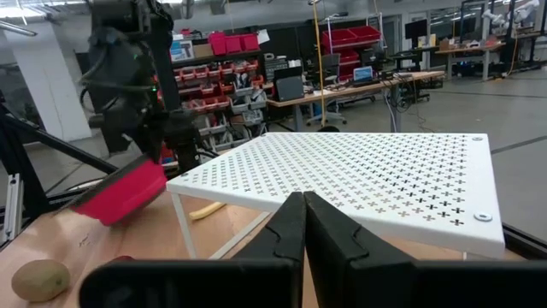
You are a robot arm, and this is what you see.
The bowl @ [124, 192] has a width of 8.2 cm.
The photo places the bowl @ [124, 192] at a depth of 50.6 cm.
